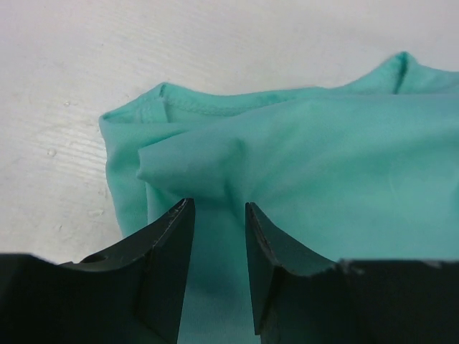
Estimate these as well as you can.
Q1. Could you tell me how far to the left or right the teal cloth at pixel x=349, y=165 is from the fingers? I need it in mm. Positive means right.
A1. 78

